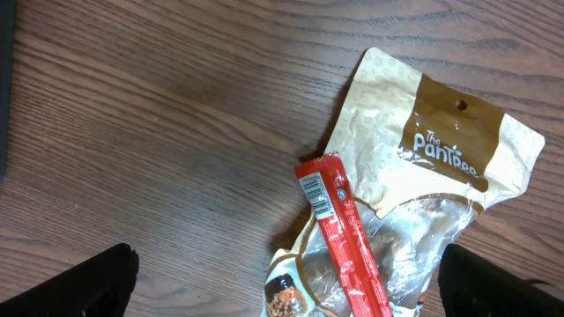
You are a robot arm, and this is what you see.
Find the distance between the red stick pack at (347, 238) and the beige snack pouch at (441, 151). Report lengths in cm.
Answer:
9
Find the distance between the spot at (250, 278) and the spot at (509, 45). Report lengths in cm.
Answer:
27
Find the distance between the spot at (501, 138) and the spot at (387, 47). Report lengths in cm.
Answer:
10
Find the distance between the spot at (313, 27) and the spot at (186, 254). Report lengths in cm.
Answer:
21
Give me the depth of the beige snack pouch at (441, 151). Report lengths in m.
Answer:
0.19
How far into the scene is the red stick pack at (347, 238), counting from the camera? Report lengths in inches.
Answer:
8
